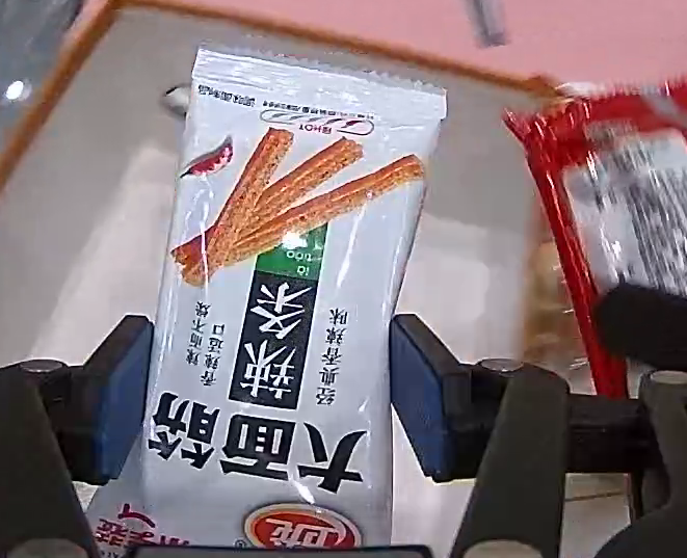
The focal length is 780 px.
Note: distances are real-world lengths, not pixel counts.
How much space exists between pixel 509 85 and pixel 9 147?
21.2 cm

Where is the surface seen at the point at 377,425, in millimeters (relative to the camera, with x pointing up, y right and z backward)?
(-28, 7, -147)

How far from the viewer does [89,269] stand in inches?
15.36

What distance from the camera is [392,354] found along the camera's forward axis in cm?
14.8

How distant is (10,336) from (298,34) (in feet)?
0.617

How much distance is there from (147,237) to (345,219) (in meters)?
0.276

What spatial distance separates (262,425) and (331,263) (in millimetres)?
34

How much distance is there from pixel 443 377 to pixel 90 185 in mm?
299

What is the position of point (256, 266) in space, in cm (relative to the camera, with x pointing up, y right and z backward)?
(0.2, -1.7, -15.0)

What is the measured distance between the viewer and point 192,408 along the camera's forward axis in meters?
0.145

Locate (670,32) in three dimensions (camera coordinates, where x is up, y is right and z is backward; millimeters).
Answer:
(174, 249, -523)

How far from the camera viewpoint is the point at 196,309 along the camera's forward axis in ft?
0.486

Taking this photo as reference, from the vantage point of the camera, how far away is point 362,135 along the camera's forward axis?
160mm

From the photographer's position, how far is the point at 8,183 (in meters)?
0.290

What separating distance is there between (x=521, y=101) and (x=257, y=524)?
0.240 meters

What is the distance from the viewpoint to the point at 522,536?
6.9cm

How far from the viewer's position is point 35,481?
0.244 feet

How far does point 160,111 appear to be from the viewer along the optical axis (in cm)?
39.5
